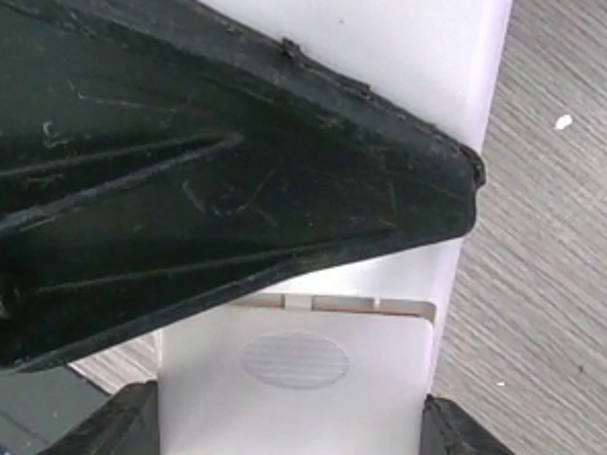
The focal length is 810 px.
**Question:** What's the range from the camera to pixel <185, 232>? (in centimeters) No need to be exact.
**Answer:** Around 12 centimeters

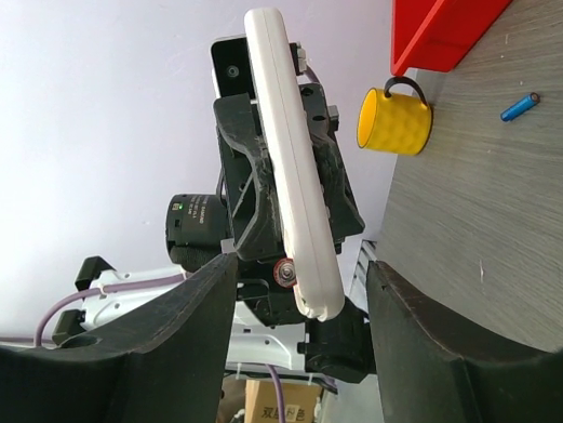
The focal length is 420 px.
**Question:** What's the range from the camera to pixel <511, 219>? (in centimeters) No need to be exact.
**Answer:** Around 38 centimeters

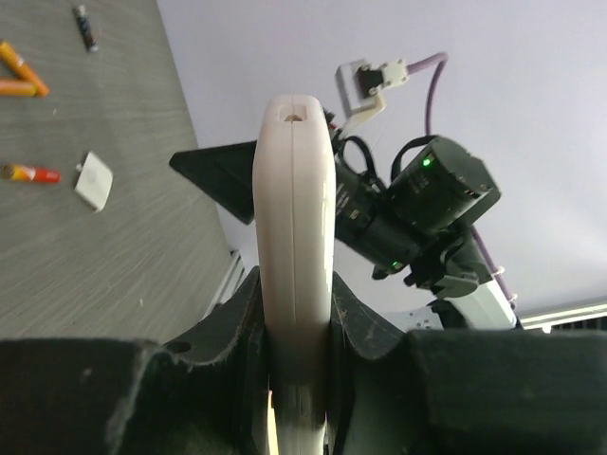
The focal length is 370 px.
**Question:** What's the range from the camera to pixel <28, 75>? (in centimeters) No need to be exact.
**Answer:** Around 28 centimeters

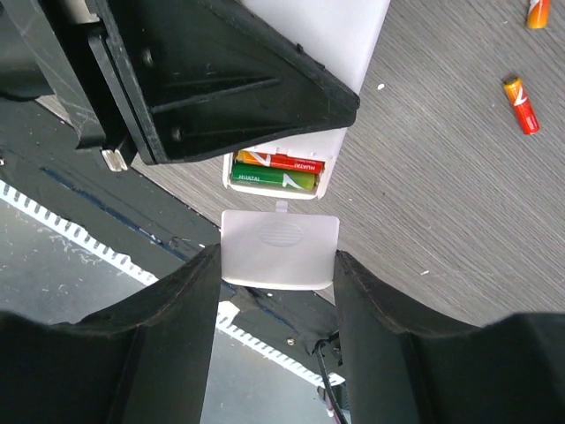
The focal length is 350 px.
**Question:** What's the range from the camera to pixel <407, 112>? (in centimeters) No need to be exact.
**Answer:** Around 26 centimeters

